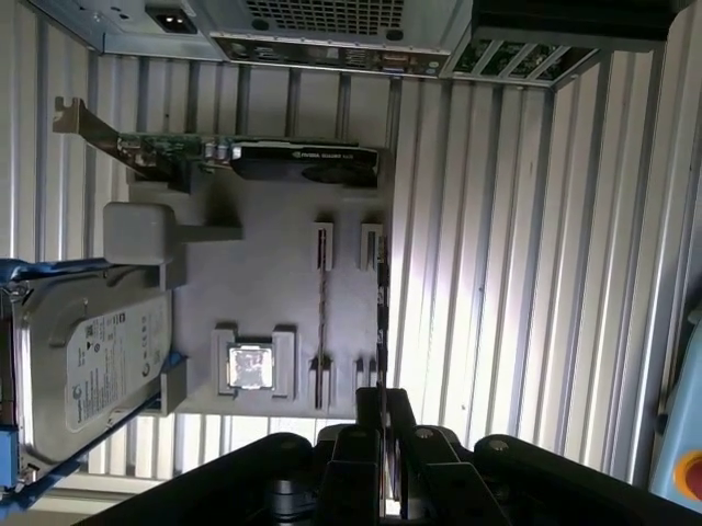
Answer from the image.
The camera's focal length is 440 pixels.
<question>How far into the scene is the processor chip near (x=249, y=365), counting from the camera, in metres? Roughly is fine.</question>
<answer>0.33 m</answer>
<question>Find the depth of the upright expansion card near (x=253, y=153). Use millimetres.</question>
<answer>257 mm</answer>
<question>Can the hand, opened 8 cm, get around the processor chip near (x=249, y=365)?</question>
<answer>Yes</answer>
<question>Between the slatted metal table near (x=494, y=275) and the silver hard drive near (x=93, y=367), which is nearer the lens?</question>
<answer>The silver hard drive</answer>
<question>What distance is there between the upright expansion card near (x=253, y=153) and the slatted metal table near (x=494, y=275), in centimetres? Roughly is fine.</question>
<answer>20 cm</answer>
